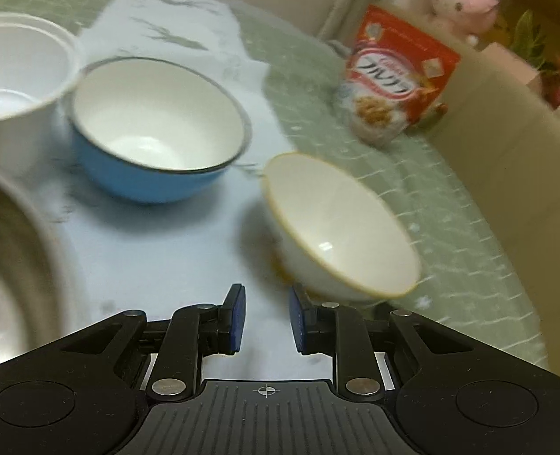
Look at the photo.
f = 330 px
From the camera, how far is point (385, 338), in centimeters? around 9.3 cm
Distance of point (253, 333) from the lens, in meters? around 0.209 m
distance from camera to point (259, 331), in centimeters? around 21.2 cm
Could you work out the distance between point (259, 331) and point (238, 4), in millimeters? around 1026 mm
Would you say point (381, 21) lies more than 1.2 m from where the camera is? no
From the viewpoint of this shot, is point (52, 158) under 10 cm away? no
